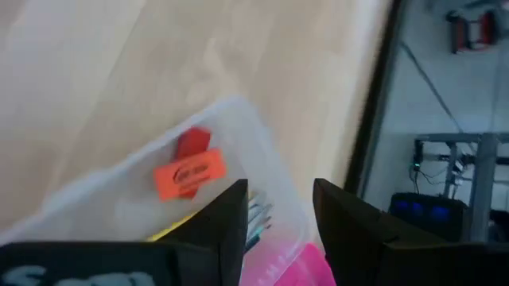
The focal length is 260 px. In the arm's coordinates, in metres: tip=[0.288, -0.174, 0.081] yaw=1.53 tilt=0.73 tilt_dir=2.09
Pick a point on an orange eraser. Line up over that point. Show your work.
Orange eraser: at (179, 177)
Going straight down, the gripper lands at: (201, 172)
Error right in the image ≈ -0.015 m
Error up in the image ≈ -0.003 m
Image right, in the arm's axes = (cos(yaw), sin(yaw)) = (cos(1.53), sin(1.53)) = (0.041, 0.999)
Image up, in the arm's axes = (-sin(yaw), cos(yaw)) = (-0.999, 0.041)
Move = error right × image right + error up × image up = -0.015 × (0.041, 0.999) + (-0.003) × (-0.999, 0.041) = (0.002, -0.015) m
Target = tip + move = (0.288, -0.174) + (0.002, -0.015) = (0.290, -0.189) m
Length of the move = √(0.002² + (-0.015)²) = 0.015 m
Lined up before the move (within 0.02 m)? 0.015 < 0.02, so yes
